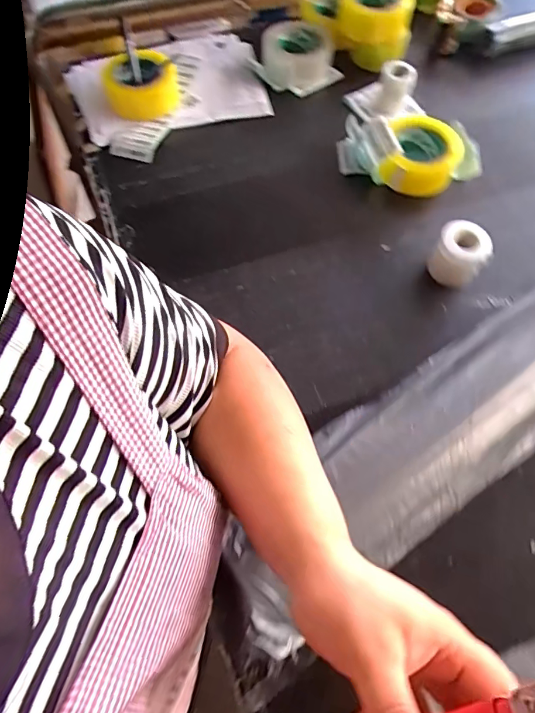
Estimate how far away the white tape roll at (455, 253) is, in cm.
65.4
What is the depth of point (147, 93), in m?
0.78
